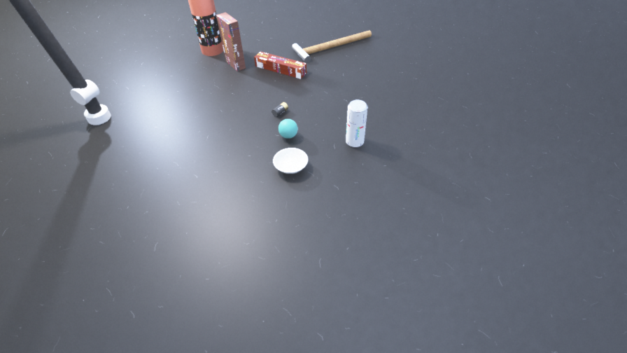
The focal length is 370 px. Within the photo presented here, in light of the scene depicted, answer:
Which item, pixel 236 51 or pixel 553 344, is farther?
pixel 236 51

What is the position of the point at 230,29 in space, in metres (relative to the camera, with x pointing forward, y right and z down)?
(1.253, -0.280, -0.497)

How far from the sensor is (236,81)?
1.325 m

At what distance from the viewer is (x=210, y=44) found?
1.416m

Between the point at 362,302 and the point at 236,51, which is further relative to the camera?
the point at 236,51

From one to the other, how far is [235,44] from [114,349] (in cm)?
99.3

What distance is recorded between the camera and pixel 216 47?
56.45 inches

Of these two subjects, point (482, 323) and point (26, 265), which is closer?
point (482, 323)

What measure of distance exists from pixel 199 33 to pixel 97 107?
0.469m

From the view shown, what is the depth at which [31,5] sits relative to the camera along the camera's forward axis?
0.950 metres

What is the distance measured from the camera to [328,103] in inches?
48.28

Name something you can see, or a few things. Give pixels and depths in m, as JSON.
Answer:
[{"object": "can", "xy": [356, 123], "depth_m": 1.009}, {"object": "box", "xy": [231, 40], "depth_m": 1.282}, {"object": "ball", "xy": [287, 128], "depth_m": 1.069}]

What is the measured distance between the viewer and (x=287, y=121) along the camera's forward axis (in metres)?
1.076

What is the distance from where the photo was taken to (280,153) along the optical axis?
1.035 metres

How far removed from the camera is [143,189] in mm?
984

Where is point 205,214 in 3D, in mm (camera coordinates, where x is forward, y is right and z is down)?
(923, -269, 95)

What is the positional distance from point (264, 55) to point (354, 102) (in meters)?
0.526

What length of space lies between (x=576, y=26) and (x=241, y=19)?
1.431 metres
